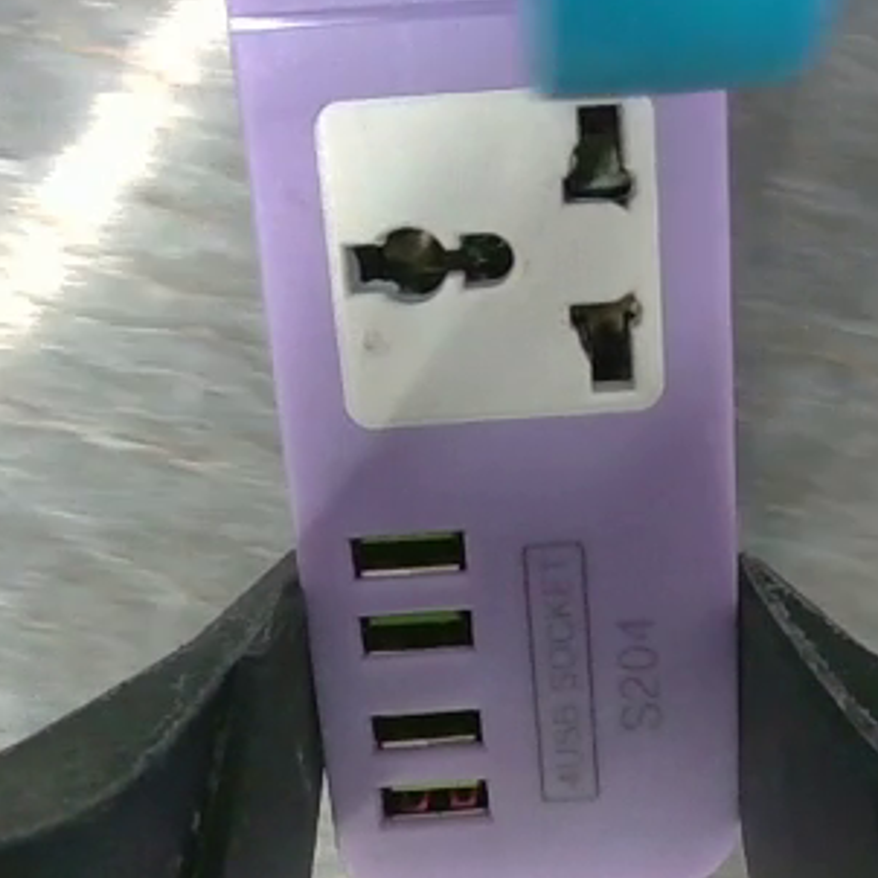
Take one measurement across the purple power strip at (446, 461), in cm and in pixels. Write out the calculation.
Actual size ≈ 4.8 cm
Edges: (292, 479), (731, 430)
Apparent size = √((731 − 292)² + (479 − 430)²) = 442 px
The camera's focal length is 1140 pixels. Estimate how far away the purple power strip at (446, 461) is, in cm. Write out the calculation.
Distance = focal length × actual size / apparent size = 1140 × 4.8 / 442 = 12.4 cm
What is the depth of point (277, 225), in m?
0.115
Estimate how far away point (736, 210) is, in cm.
15.1
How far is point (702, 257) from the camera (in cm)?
11.7
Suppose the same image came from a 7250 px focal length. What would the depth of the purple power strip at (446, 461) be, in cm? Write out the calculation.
Distance = focal length × actual size / apparent size = 7250 × 4.8 / 442 = 78.7 cm
